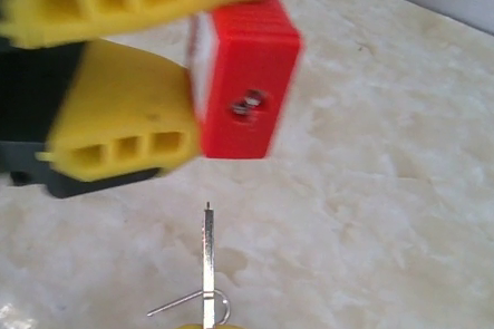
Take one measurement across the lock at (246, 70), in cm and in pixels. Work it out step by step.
Actual size ≈ 4.2 cm
Edge pixels: (235, 3), (262, 157)
Size in the image = √((262 − 235)² + (157 − 3)²) = 156 px
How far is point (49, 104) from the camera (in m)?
0.13
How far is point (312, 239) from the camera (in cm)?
36.5
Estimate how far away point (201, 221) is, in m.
0.38
